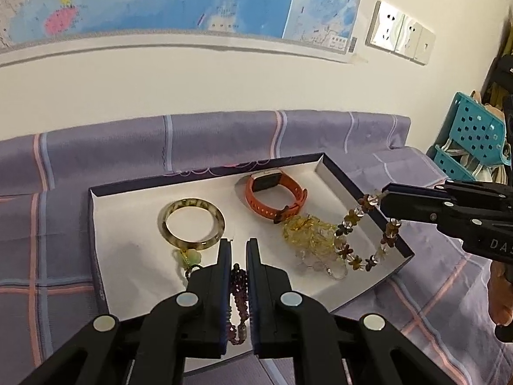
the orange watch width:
0.066 meters
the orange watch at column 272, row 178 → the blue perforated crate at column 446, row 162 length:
0.826 meters
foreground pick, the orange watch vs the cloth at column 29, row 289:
the cloth
